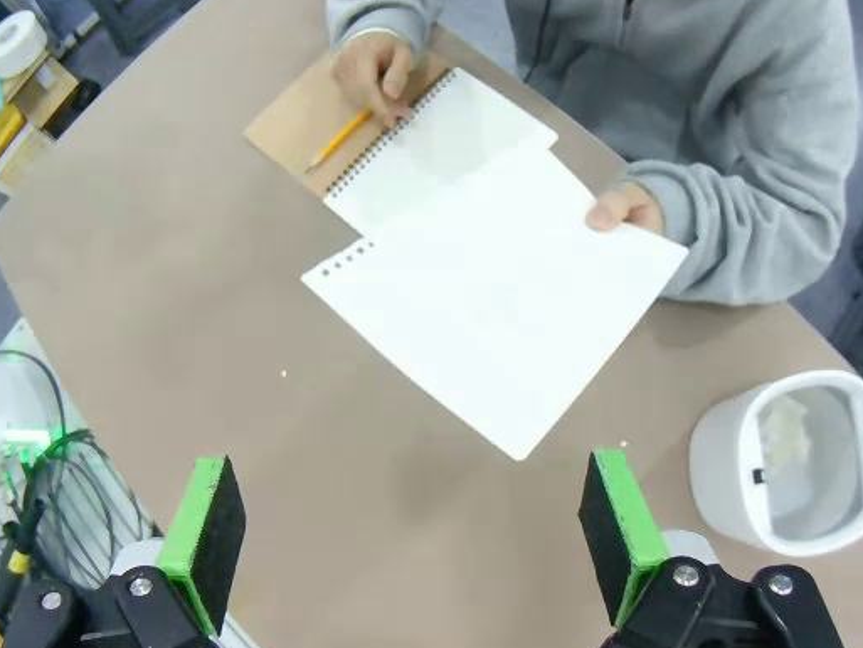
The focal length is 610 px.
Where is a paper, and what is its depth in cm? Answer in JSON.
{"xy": [461, 125], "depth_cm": 61.4}
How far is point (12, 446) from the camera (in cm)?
65.1
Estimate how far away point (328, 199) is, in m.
0.607
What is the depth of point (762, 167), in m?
0.515
